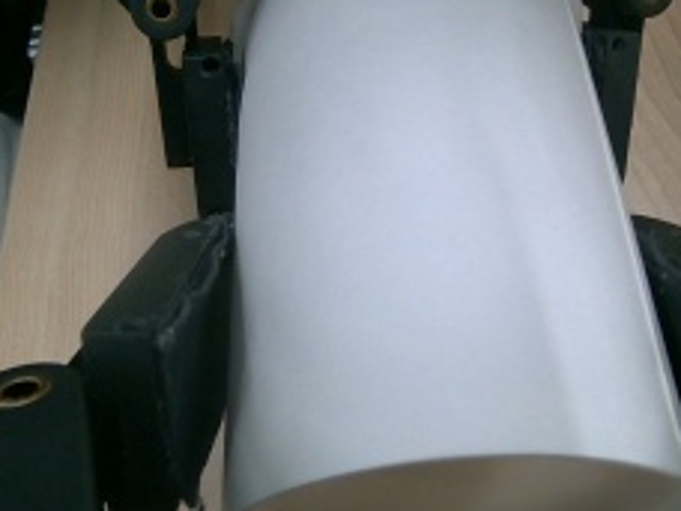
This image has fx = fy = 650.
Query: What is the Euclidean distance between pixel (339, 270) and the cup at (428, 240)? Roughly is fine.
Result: Approximately 10 mm.
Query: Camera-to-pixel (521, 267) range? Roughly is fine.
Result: Approximately 65 mm.
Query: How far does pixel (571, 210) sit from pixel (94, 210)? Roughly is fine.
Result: Approximately 201 mm.
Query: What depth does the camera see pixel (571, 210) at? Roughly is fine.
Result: Approximately 72 mm.
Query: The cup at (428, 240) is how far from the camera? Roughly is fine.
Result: Approximately 66 mm.
